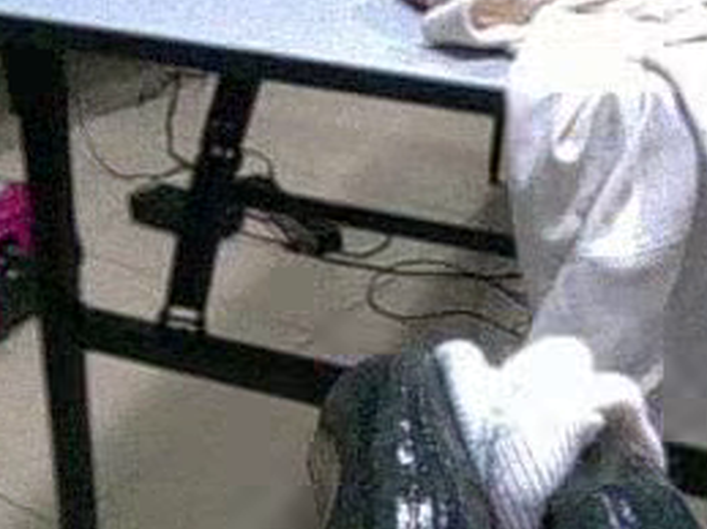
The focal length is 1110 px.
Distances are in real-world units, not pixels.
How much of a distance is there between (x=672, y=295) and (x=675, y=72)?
0.346 feet

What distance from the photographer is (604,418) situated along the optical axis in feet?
0.271

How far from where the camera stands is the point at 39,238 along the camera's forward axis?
2.471 ft

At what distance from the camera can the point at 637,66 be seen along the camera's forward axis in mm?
529

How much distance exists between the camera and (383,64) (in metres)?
0.572

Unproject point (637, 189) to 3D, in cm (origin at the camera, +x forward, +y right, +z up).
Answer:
(51.3, 13.2, 3.4)

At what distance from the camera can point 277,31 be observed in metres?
0.616

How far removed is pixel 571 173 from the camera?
52.4 cm

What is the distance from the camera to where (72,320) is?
2.564 ft

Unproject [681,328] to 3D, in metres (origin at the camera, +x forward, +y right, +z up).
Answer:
(0.533, 0.160, -0.032)

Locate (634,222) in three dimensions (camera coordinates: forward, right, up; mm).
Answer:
(512, 131, 19)

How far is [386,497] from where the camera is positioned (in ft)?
0.235

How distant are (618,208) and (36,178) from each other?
15.51 inches

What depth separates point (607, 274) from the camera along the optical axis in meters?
0.516
